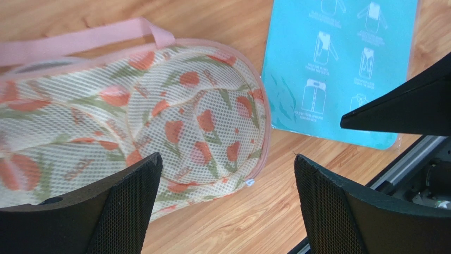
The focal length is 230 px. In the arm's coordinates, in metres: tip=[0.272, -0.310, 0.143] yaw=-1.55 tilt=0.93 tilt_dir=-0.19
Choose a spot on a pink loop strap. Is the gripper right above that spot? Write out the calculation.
Pink loop strap: at (19, 52)
Where the gripper would land: (206, 150)
Gap right in the picture: about -0.179 m
Gap up in the picture: about 0.095 m
Picture right, in the arm's axes = (cos(yaw), sin(yaw)) = (cos(-1.55), sin(-1.55)) = (0.021, -1.000)
Picture up, in the arm's axes = (-sin(yaw), cos(yaw)) = (1.000, 0.021)
Move = gap right * picture right + gap up * picture up = -0.179 * (0.021, -1.000) + 0.095 * (1.000, 0.021) = (0.091, 0.181) m
New position = tip + move = (0.272, -0.310) + (0.091, 0.181) = (0.363, -0.129) m
Length of the move = sqrt(0.091^2 + 0.181^2) = 0.203 m
Lined up (within 0.02 m)? 0.203 >= 0.02, so no
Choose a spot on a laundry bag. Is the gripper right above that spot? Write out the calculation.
Laundry bag: at (166, 97)
Where the gripper would land: (206, 150)
Gap right in the picture: about -0.038 m
Gap up in the picture: about 0.051 m
Picture right, in the arm's axes = (cos(yaw), sin(yaw)) = (cos(-1.55), sin(-1.55)) = (0.021, -1.000)
Picture up, in the arm's axes = (-sin(yaw), cos(yaw)) = (1.000, 0.021)
Move = gap right * picture right + gap up * picture up = -0.038 * (0.021, -1.000) + 0.051 * (1.000, 0.021) = (0.050, 0.039) m
New position = tip + move = (0.272, -0.310) + (0.050, 0.039) = (0.322, -0.271) m
Length of the move = sqrt(0.050^2 + 0.039^2) = 0.063 m
Lined up (within 0.02 m)? 0.063 >= 0.02, so no
